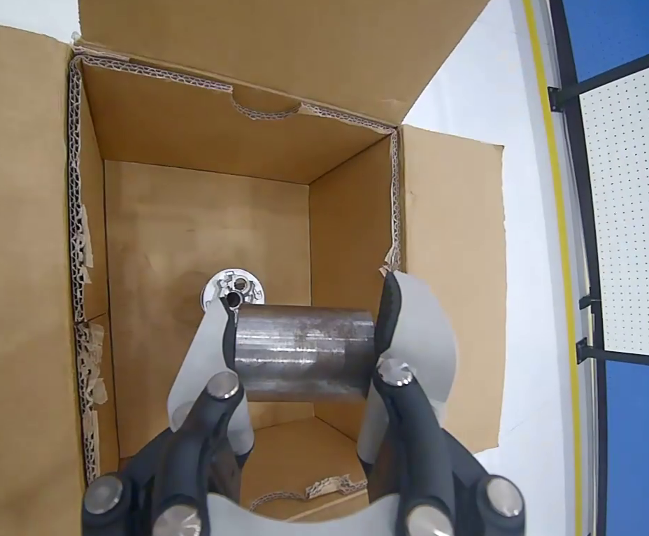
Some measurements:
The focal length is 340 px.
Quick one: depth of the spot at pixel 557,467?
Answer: 180 cm
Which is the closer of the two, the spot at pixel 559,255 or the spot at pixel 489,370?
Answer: the spot at pixel 489,370
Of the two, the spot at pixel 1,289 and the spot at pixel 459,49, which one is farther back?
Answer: the spot at pixel 459,49
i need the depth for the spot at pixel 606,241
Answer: 182 cm
